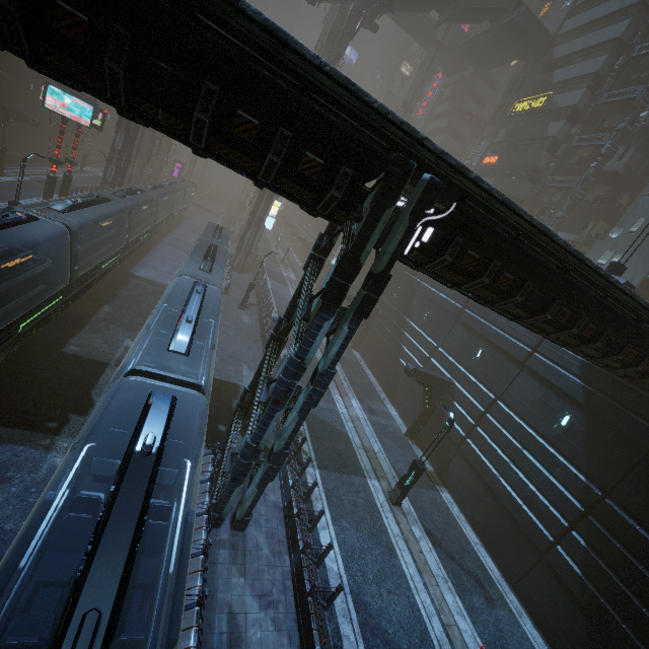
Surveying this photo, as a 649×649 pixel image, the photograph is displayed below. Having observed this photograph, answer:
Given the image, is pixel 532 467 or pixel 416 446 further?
pixel 416 446

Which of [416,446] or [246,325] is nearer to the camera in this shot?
[416,446]

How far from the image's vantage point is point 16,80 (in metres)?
33.9

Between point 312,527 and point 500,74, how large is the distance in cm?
6895

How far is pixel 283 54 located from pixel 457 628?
17.3m

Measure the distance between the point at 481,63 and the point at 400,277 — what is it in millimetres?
39106

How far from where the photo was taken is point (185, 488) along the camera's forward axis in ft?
23.9

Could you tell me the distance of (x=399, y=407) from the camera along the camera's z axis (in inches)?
980

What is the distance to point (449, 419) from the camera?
1430 centimetres

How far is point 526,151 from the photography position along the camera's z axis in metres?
35.3

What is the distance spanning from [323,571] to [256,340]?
51.7 feet

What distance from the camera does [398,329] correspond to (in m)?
27.9

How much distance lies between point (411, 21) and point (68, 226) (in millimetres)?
60867

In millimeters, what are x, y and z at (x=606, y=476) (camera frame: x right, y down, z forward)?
(11178, 6000, 12844)

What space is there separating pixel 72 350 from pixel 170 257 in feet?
67.9

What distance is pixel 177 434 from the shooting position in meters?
8.77

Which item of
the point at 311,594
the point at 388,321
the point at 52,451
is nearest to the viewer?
the point at 311,594

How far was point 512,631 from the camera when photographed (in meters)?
12.5

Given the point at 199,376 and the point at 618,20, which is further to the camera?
the point at 618,20

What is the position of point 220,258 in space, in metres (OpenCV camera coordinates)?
(-7.40, -4.73, 23.09)

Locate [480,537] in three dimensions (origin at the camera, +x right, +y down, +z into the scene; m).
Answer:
(7.85, 10.77, 16.38)

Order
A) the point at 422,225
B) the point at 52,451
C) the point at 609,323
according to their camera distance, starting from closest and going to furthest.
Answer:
the point at 422,225
the point at 609,323
the point at 52,451

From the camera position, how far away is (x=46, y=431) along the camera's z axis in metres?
11.9
